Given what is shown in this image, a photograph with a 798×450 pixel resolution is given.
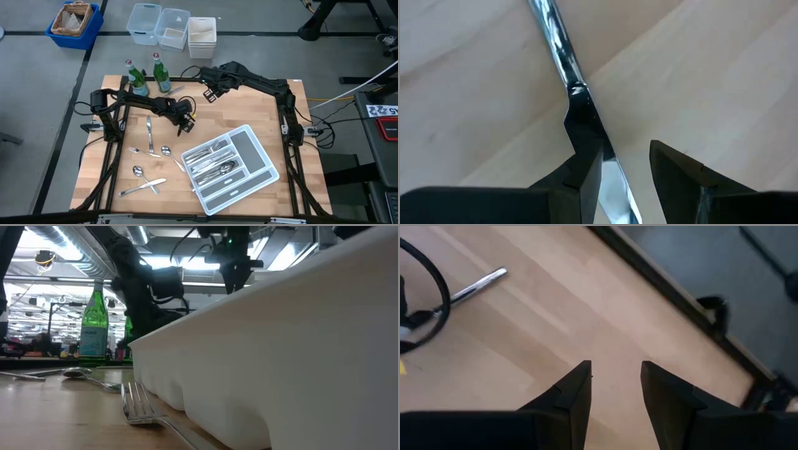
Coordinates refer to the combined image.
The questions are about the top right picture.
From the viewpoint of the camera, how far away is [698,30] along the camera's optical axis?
0.107 meters

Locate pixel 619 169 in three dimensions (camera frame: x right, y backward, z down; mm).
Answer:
(10, -108, 30)

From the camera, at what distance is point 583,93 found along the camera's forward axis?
0.324ft

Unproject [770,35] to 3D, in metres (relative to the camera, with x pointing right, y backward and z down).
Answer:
(0.100, -0.117, -0.046)

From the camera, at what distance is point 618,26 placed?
3.84 inches

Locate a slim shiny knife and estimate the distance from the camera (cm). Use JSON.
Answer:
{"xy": [562, 56], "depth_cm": 9.4}

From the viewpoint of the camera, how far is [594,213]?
0.279 feet

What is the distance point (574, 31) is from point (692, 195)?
0.269 ft

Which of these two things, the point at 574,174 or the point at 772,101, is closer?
the point at 574,174

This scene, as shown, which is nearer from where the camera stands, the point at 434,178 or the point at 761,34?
the point at 434,178

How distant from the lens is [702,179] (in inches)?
2.45

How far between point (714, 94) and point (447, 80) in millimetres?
135

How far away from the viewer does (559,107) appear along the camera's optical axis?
0.319 ft

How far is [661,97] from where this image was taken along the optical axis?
0.108 m

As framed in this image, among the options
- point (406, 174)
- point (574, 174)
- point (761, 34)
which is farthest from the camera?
point (761, 34)

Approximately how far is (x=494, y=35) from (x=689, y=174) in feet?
0.313

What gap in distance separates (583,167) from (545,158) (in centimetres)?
3.5

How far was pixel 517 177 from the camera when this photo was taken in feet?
0.324
